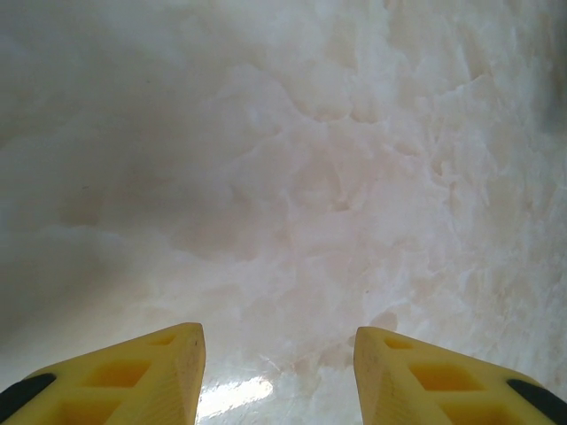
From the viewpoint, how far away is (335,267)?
0.166 meters

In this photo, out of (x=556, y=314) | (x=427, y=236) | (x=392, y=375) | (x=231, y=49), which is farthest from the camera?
(x=556, y=314)

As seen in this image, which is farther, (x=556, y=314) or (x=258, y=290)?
(x=556, y=314)

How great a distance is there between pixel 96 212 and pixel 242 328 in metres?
0.069

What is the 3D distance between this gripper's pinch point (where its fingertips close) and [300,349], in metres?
0.068

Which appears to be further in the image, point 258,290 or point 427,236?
point 427,236

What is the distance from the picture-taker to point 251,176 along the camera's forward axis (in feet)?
0.448

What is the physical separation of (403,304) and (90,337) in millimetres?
161

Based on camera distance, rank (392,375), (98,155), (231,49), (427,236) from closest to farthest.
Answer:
(392,375) → (98,155) → (231,49) → (427,236)

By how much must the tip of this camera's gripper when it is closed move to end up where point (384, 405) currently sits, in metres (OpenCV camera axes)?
(0.021, 0.004, -0.023)

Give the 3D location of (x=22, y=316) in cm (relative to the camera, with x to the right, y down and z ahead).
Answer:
(-7.1, 2.8, 9.5)

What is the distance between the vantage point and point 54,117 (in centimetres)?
9.8

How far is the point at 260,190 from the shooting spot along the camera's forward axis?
0.140 metres

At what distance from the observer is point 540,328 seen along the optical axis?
33.7 centimetres

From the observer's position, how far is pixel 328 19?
0.156 m

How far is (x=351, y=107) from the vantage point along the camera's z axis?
16.7 cm

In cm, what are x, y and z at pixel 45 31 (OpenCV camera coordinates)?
(-6.4, -5.1, 9.6)

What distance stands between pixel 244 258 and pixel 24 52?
0.093 m

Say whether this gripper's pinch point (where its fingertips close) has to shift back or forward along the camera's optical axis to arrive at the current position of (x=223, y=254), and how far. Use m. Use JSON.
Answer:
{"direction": "forward", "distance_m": 0.038}

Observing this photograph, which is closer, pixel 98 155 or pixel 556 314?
pixel 98 155

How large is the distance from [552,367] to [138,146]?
1.483 ft

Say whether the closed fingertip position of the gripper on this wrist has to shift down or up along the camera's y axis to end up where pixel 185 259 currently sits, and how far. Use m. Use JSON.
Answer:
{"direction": "up", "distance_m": 0.019}

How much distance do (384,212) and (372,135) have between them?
1.61 inches

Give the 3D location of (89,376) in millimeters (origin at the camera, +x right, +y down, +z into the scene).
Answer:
(-36, 31, 66)

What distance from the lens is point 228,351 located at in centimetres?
13.4

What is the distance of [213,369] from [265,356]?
0.023 metres

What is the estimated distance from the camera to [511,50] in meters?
0.268
